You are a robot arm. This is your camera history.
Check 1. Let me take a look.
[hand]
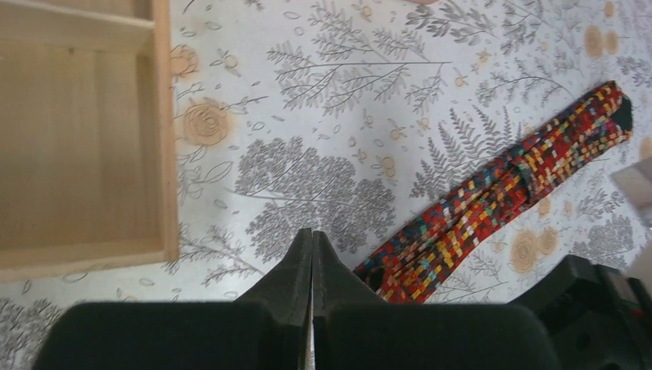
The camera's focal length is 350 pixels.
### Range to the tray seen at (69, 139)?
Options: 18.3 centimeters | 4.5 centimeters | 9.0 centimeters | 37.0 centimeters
18.3 centimeters

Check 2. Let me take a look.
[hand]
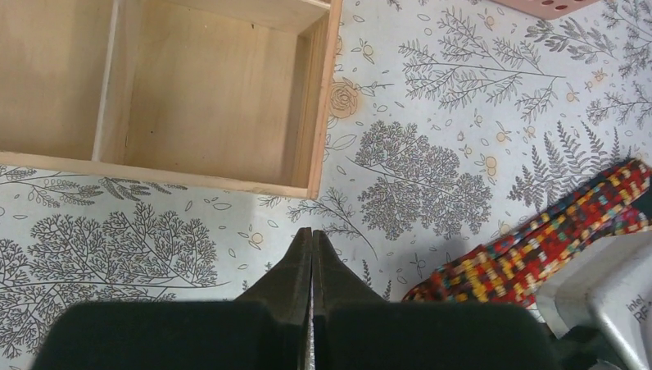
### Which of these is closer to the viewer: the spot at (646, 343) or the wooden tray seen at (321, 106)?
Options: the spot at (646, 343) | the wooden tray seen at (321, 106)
the spot at (646, 343)

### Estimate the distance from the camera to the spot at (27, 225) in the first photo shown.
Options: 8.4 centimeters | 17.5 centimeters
17.5 centimeters

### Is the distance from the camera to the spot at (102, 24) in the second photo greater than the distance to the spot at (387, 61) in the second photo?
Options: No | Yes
No

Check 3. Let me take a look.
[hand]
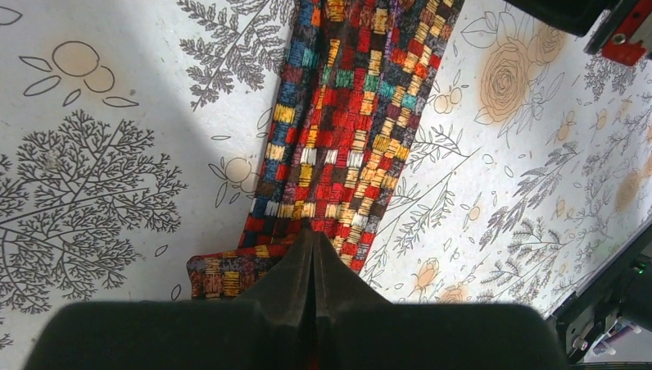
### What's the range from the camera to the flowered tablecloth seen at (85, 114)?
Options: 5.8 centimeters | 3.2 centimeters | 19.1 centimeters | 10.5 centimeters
10.5 centimeters

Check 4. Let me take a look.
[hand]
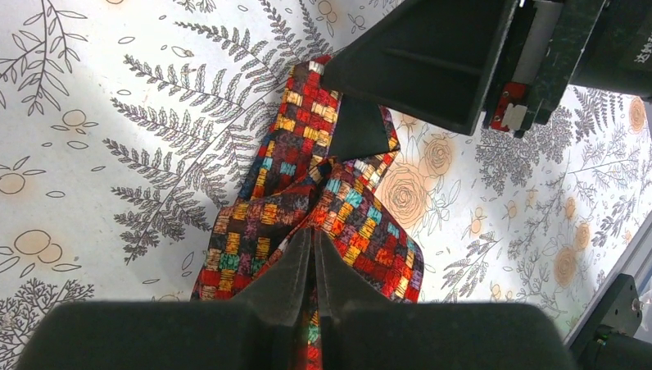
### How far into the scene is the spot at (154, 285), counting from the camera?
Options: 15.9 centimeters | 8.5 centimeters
15.9 centimeters

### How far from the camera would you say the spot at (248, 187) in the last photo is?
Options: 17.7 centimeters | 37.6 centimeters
17.7 centimeters

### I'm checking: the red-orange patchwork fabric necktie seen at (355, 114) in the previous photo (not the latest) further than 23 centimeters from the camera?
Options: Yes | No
No

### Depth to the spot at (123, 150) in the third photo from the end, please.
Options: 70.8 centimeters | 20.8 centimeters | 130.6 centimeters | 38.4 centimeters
20.8 centimeters

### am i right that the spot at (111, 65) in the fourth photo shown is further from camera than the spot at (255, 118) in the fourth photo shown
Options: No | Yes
No

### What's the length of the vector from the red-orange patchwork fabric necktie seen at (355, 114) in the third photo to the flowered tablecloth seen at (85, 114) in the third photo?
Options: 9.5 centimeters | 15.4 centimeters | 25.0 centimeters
9.5 centimeters

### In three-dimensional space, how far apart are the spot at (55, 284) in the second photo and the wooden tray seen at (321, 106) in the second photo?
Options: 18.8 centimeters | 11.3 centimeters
18.8 centimeters

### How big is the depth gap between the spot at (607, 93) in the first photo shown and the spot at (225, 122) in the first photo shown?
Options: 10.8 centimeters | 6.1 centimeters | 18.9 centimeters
18.9 centimeters

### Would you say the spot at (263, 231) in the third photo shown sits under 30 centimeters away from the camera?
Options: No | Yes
Yes

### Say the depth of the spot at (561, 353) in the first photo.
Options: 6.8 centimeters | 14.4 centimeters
14.4 centimeters

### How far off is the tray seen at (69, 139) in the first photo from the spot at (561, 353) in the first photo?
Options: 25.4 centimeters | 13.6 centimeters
25.4 centimeters

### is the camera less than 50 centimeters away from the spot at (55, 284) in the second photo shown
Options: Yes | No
Yes

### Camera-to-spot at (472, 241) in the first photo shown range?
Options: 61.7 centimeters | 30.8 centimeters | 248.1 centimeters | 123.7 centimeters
30.8 centimeters

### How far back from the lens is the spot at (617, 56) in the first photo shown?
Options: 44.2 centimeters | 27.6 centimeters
44.2 centimeters

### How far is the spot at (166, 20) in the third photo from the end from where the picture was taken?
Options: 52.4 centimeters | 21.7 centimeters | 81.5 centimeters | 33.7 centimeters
21.7 centimeters

